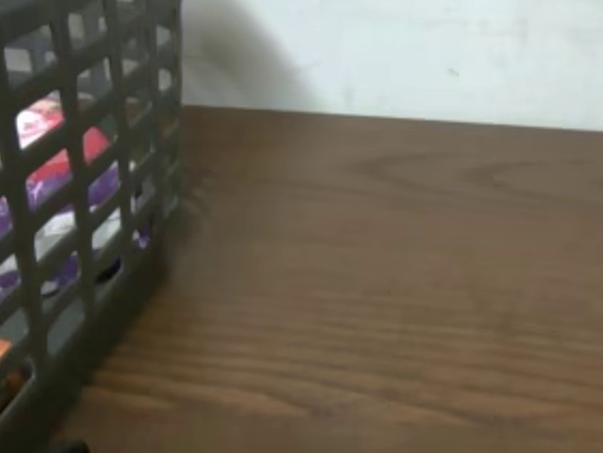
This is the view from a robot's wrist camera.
what depth is the spot at pixel (157,323) at
The camera is 37.8 centimetres from the spot at pixel (157,323).

Which is the far one, the spot at pixel (138,449) or the spot at pixel (505,271)?
The more distant is the spot at pixel (505,271).

How far back from the spot at pixel (138,331) is the spot at pixel (277,50) along the optical axis?
Estimated 21.1 centimetres.

Estimate the distance from the camera to the spot at pixel (222,432).
31.4 centimetres.

What's the z-distance of the spot at pixel (234,421) from the camera?
31.8 centimetres.

